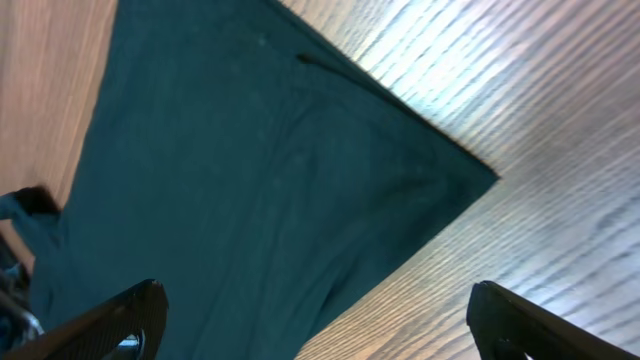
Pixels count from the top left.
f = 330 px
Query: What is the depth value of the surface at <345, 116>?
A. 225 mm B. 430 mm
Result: A. 225 mm
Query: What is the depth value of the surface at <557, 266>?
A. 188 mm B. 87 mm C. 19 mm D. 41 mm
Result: A. 188 mm
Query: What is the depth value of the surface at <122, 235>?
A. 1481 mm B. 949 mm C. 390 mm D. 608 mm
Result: C. 390 mm
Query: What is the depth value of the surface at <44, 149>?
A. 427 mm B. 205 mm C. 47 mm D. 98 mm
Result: A. 427 mm
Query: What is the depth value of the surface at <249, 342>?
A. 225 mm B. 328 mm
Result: B. 328 mm
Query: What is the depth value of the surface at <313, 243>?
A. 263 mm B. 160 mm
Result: A. 263 mm
